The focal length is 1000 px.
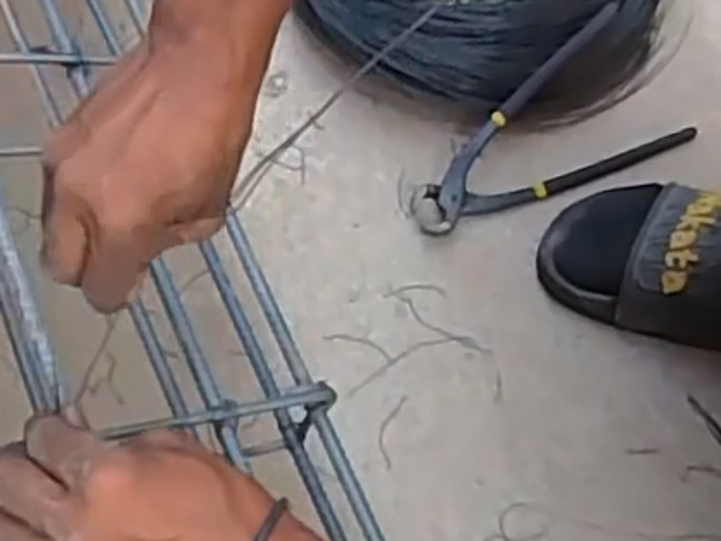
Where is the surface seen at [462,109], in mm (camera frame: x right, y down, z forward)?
(76, -118, 741)

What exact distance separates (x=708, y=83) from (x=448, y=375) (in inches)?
11.87

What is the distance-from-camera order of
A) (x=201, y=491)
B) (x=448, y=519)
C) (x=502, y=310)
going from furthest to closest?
1. (x=502, y=310)
2. (x=448, y=519)
3. (x=201, y=491)

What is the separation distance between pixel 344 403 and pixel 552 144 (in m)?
0.250

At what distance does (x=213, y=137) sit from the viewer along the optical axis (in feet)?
1.349

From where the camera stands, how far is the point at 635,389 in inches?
25.11

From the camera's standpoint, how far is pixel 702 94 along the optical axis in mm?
736

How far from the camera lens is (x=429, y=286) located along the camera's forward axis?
2.239 ft

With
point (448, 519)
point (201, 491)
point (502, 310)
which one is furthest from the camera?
point (502, 310)

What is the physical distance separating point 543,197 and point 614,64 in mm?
123

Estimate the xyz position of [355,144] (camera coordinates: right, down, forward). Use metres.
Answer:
(-0.003, -0.093, 0.744)

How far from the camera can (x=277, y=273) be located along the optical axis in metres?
0.694

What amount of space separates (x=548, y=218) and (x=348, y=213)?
14.2 centimetres

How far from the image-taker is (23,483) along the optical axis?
0.388 m

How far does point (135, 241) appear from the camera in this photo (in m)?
0.413

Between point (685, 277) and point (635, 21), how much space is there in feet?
0.764

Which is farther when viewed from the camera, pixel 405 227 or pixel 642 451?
pixel 405 227

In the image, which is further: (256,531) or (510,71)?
(510,71)

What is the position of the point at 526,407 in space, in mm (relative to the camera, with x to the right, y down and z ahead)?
(108, 89, 637)

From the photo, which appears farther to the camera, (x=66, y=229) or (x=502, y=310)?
(x=502, y=310)

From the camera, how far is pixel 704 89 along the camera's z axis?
0.738m

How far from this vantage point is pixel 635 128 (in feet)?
2.396

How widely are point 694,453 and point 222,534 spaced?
34.5 cm
